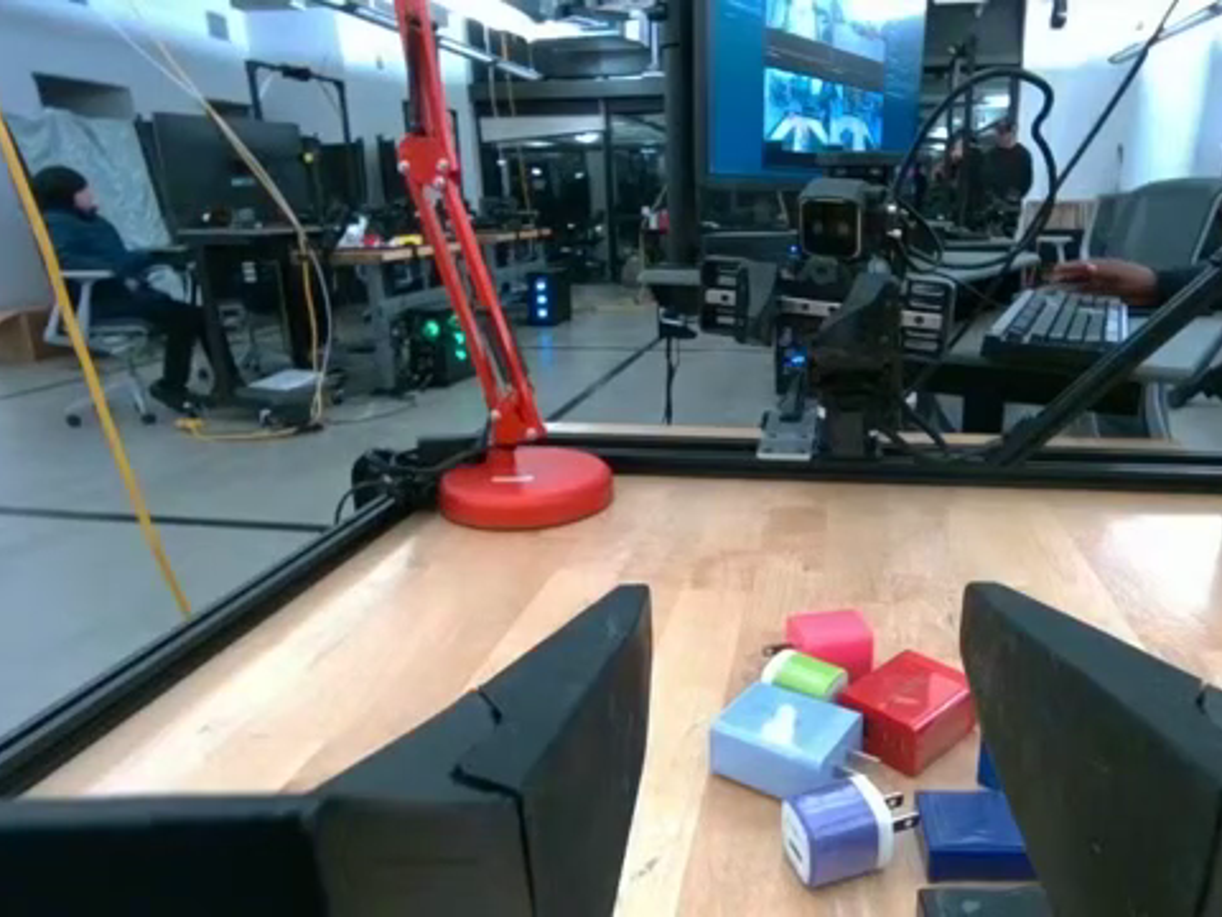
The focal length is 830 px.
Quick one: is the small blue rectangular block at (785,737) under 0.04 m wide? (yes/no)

no

